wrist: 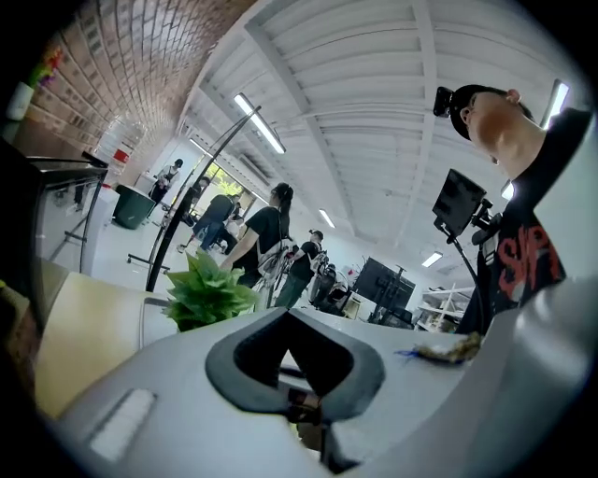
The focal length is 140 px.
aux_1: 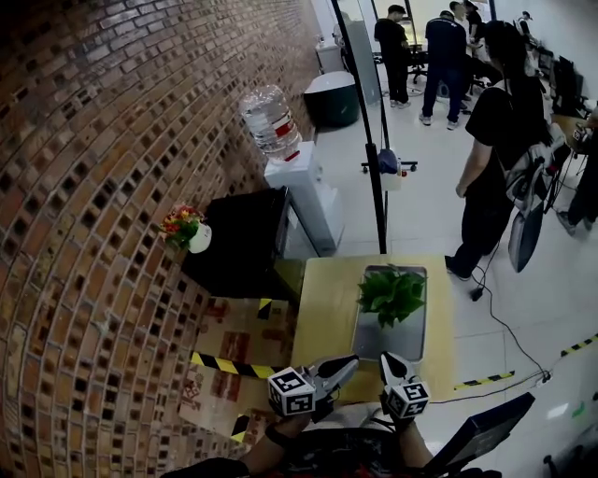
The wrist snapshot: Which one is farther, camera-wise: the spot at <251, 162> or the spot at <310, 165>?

spot at <251, 162>

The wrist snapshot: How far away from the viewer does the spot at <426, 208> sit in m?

2.02

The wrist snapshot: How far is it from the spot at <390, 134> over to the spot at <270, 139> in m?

1.79

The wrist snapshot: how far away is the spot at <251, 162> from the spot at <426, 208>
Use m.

4.76

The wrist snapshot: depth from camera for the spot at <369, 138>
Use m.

1.58

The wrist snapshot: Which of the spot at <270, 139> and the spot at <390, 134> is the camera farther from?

spot at <270, 139>

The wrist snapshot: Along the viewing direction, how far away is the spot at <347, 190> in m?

3.03

